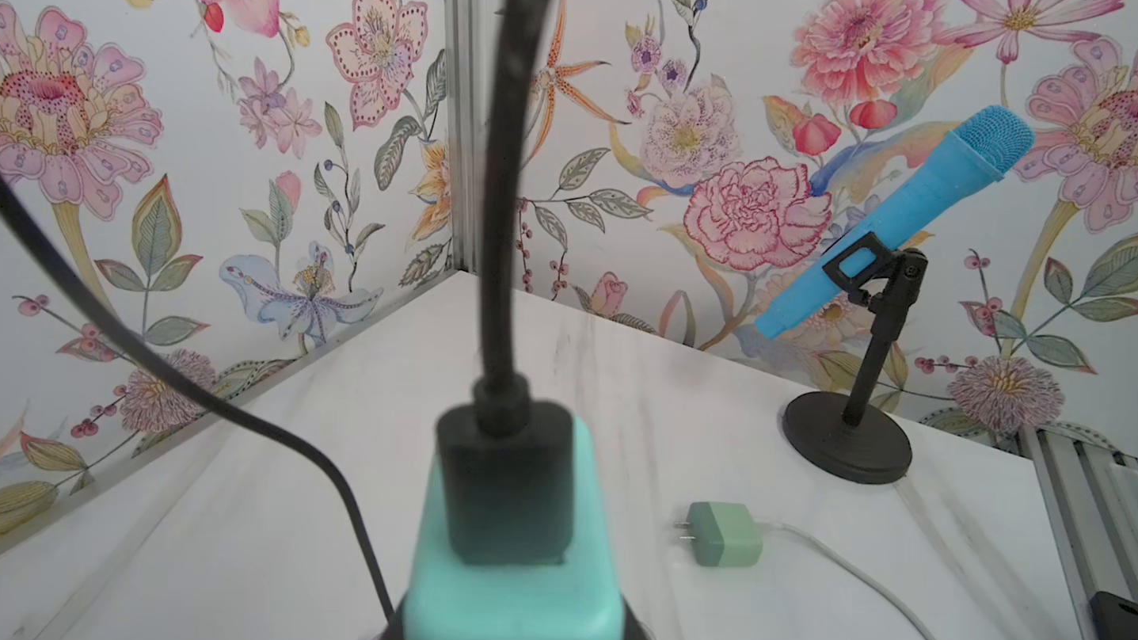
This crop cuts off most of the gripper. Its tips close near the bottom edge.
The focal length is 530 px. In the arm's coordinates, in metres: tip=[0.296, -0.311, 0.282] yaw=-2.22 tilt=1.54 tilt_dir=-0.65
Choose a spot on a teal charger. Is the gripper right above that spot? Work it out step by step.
Teal charger: pixel (515, 633)
Going straight down, the gripper lands at: (516, 617)
Error right in the picture: about -0.001 m
Error up in the picture: about -0.021 m
Picture right, in the arm's axes = (cos(yaw), sin(yaw)) = (cos(-2.22), sin(-2.22)) = (-0.605, -0.797)
Picture up, in the arm's axes = (-sin(yaw), cos(yaw)) = (0.797, -0.605)
Move = error right * picture right + error up * picture up = -0.001 * (-0.605, -0.797) + (-0.021) * (0.797, -0.605) = (-0.016, 0.014) m
New position = tip + move = (0.296, -0.311) + (-0.016, 0.014) = (0.280, -0.297) m
Distance to move = sqrt((-0.016)^2 + 0.014^2) = 0.021 m
Lined up (within 0.02 m)? 0.021 >= 0.02, so no
